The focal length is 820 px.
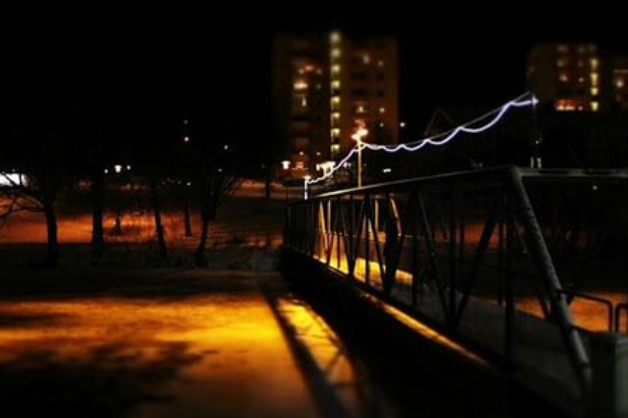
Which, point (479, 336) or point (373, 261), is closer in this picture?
point (479, 336)

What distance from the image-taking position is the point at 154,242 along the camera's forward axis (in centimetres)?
5184

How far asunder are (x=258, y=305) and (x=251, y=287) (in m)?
5.94

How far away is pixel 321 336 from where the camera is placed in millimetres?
15100

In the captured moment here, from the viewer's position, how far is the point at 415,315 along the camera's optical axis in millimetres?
11862

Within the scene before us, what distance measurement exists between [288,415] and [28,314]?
460 inches

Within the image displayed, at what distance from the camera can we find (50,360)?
12741mm

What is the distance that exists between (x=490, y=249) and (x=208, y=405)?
34.9 m

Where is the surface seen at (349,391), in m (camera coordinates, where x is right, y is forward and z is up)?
(0.44, 10.34, -2.30)

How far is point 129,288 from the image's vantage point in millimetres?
26276

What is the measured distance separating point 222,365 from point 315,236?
14189 millimetres

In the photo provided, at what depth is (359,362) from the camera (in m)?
12.4

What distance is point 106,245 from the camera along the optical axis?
163 feet

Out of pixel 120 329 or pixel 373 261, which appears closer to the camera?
pixel 120 329

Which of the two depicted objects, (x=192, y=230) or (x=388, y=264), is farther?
(x=192, y=230)

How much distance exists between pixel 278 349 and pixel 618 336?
805cm

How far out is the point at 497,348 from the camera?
923cm

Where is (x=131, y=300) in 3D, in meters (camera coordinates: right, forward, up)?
(-4.94, 22.51, -2.48)

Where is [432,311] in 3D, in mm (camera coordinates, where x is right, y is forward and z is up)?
(1885, 13029, -1628)

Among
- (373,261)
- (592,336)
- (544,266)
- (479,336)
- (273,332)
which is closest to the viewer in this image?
(592,336)

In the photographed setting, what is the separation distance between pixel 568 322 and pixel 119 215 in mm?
47519

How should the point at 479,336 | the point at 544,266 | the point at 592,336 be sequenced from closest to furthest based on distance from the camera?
the point at 592,336, the point at 544,266, the point at 479,336

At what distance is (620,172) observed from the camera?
9.50 m
